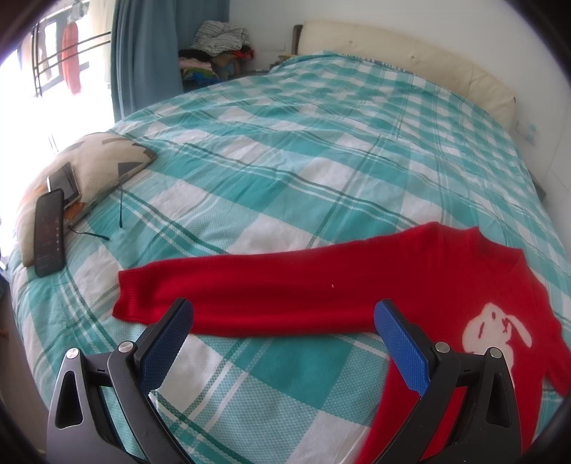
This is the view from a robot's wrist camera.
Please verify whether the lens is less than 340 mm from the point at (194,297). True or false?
True
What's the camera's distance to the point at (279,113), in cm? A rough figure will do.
About 58 cm
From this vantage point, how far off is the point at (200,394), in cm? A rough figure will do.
About 15 cm
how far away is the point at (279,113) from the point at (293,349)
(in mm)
About 613 mm
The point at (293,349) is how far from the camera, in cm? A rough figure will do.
About 19 cm
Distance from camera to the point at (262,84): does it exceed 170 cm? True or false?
False
